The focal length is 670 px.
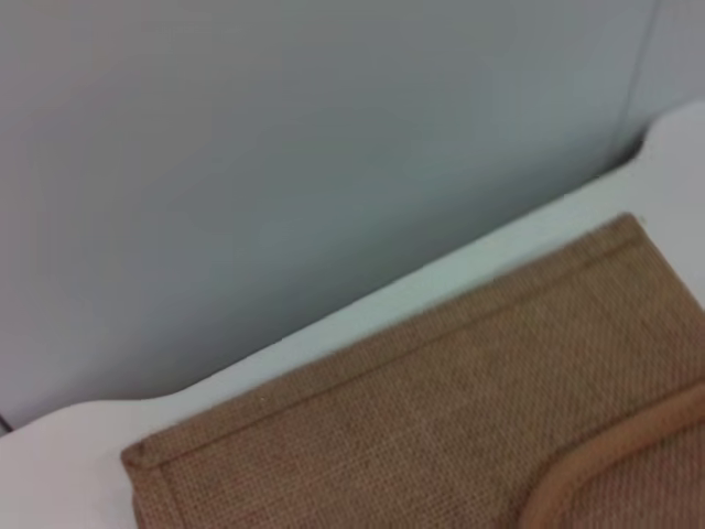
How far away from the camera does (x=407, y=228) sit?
38.5 cm

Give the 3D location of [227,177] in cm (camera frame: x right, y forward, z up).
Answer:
(-5.3, 30.1, 4.0)

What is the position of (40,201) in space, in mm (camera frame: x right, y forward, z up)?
(-120, 267, 26)

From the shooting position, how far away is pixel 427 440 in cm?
28.7

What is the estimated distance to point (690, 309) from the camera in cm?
31.5

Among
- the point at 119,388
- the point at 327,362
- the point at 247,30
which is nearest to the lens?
the point at 247,30

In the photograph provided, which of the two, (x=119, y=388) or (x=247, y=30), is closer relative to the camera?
(x=247, y=30)

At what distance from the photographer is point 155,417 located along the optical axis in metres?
0.310

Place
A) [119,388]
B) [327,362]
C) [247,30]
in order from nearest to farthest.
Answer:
[247,30], [327,362], [119,388]

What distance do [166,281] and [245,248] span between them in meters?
0.041

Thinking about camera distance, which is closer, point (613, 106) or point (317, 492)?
point (317, 492)

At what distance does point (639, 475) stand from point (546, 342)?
6.7cm

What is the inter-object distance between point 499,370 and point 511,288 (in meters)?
0.043

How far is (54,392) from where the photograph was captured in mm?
340

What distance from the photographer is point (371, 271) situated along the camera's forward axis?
393 millimetres

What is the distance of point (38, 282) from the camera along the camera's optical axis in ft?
0.961

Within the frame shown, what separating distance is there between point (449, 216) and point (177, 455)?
0.674 ft

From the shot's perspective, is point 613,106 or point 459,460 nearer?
point 459,460

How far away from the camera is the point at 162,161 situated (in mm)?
279

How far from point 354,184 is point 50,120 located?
0.147m

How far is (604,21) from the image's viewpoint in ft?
1.155

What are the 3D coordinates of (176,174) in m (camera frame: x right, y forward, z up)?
(-0.072, 0.287, 0.040)

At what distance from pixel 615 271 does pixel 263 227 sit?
0.171 meters
